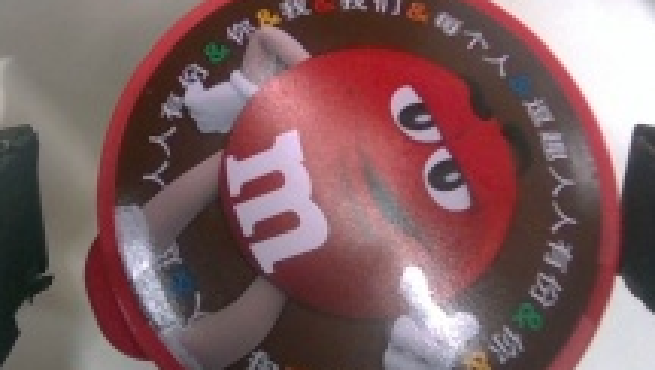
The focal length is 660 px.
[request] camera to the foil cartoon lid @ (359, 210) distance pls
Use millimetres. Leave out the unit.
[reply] 78
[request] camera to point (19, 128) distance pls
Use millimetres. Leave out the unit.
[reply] 85
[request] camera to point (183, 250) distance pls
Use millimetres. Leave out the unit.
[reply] 77
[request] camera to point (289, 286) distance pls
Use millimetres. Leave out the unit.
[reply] 76
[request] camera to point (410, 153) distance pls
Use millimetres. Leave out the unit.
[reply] 81
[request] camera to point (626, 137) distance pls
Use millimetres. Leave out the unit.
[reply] 169
